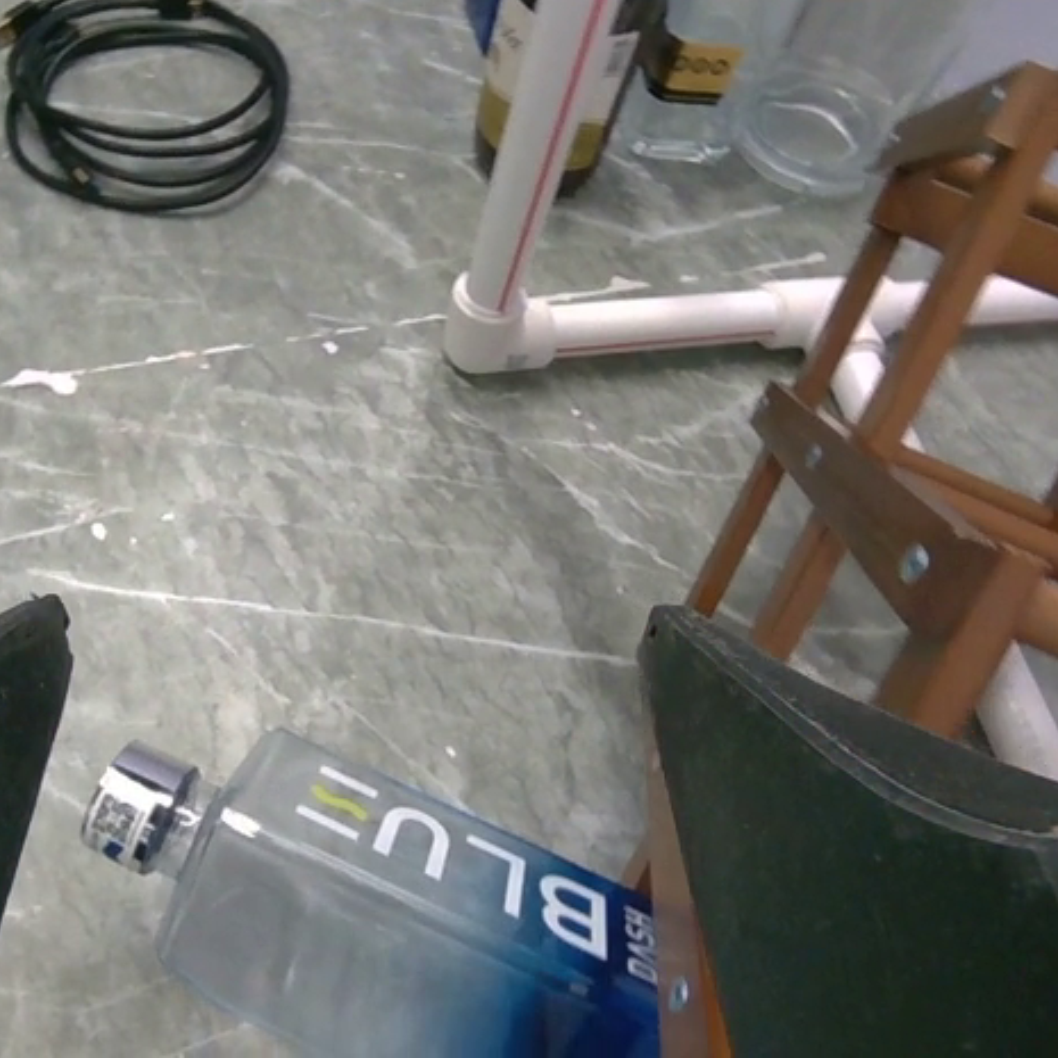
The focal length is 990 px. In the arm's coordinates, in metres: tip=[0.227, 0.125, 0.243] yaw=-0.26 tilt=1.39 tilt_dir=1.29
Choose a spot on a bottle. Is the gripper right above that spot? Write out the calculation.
Bottle: pixel (381, 927)
Going straight down, the gripper lands at: (308, 824)
Offset right in the picture ≈ 0.020 m
Offset up in the picture ≈ -0.025 m
Picture right, in the arm's axes = (cos(yaw), sin(yaw)) = (cos(-0.26), sin(-0.26)) = (0.966, -0.257)
Picture up, in the arm's axes = (-sin(yaw), cos(yaw)) = (0.257, 0.966)
Move = offset right * picture right + offset up * picture up = 0.020 * (0.966, -0.257) + (-0.025) * (0.257, 0.966) = (0.013, -0.029) m
New position = tip + move = (0.227, 0.125) + (0.013, -0.029) = (0.240, 0.096) m
Length of the move = sqrt(0.013^2 + (-0.029)^2) = 0.032 m
Lined up (within 0.02 m)? 0.032 >= 0.02, so no
